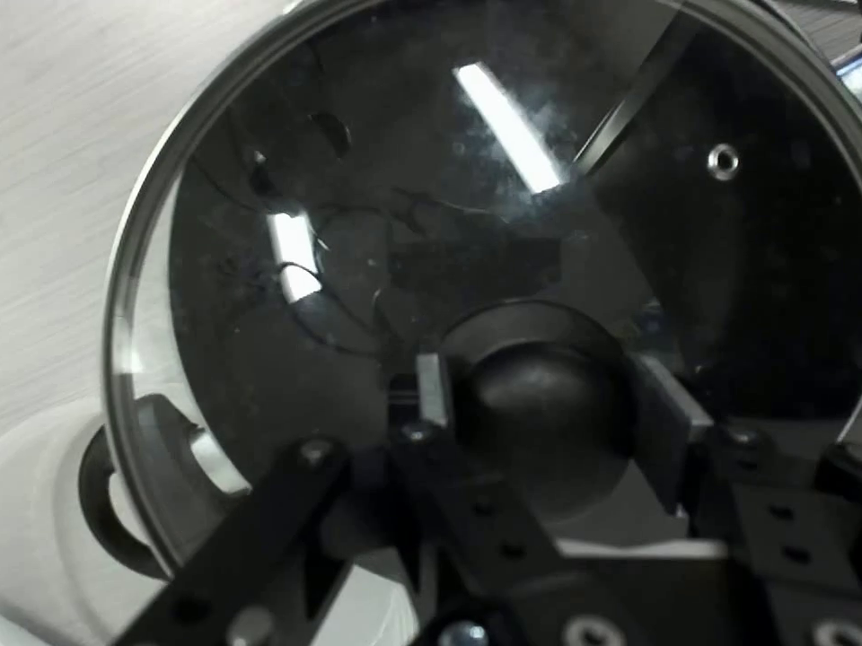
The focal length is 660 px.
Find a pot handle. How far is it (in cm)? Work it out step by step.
Position in the image: (122, 545)
Endpoints: (85, 451), (135, 572)
Size in the image = √((135 − 85)² + (572 − 451)²) = 131 px
Actual size ≈ 5.7 cm
Distance = focal length × actual size / size in the image = 660 × 5.7 / 131 = 28.7 cm
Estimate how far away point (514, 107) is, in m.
0.193
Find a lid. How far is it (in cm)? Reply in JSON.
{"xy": [437, 160], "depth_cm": 19.5}
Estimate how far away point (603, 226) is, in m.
0.196
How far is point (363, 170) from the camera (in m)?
0.196
